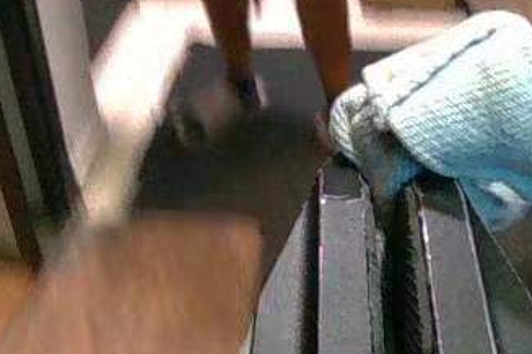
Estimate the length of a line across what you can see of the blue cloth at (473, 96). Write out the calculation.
Actual size ≈ 2.9 cm
Endpoints: (443, 33), (529, 210)
Apparent size = √((529 - 443)² + (210 - 33)²) = 197 px
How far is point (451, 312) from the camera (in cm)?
7.2
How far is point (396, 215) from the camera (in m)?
0.086
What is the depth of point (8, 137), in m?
0.996
